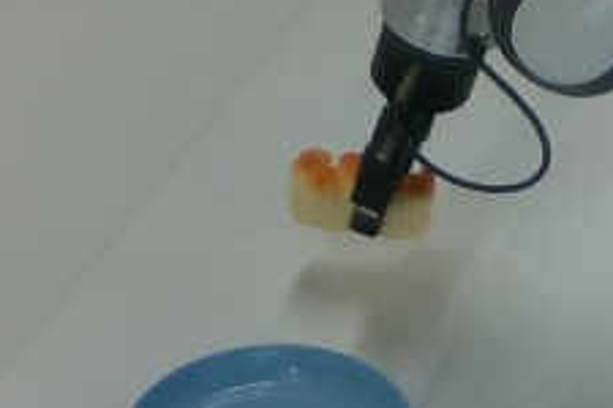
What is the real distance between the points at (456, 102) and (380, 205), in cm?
9.2
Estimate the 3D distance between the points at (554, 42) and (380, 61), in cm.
20.6
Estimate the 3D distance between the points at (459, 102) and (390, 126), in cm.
5.0
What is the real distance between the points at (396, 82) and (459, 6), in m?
0.083
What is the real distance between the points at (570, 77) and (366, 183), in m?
0.227
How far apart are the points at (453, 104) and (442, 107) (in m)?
0.009
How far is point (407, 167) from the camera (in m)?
1.189
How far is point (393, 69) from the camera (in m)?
1.134
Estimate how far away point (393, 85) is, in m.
1.140
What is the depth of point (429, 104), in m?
1.142
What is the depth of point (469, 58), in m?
1.127
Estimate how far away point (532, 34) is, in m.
0.966
